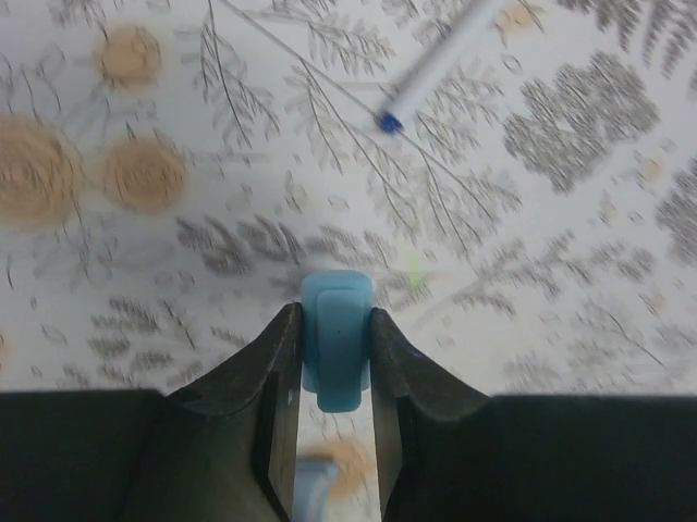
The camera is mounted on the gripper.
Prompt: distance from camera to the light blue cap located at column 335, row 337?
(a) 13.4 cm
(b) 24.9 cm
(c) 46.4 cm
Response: (a)

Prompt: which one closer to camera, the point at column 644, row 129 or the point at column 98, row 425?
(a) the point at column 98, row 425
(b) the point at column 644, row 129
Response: (a)

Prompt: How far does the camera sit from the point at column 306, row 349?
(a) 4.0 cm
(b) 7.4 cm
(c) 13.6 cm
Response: (c)

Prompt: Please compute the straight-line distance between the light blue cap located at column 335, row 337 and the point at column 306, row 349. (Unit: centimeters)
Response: 1.1 cm.

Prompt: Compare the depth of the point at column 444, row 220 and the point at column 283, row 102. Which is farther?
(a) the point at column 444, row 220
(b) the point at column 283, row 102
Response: (a)

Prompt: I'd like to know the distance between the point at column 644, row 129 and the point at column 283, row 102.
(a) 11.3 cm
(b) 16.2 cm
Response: (b)

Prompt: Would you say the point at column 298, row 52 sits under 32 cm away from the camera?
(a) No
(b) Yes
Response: (b)

